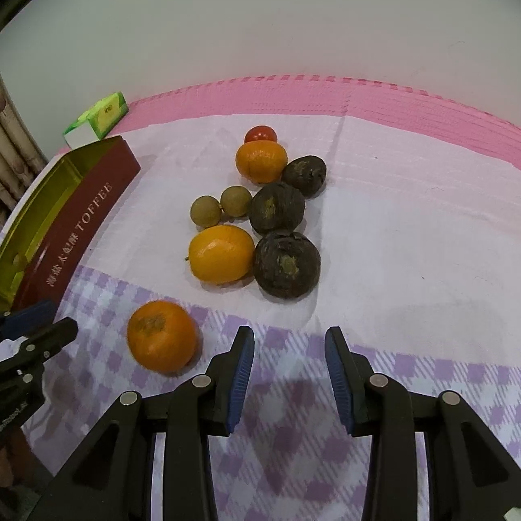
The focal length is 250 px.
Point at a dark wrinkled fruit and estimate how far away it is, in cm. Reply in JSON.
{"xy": [286, 260], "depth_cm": 13.4}
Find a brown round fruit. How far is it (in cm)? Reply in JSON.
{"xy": [234, 198], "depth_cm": 16.7}
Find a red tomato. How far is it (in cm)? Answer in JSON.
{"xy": [262, 132], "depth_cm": 20.0}
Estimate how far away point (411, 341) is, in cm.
12.7
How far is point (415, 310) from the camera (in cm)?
13.6
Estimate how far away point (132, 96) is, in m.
0.398
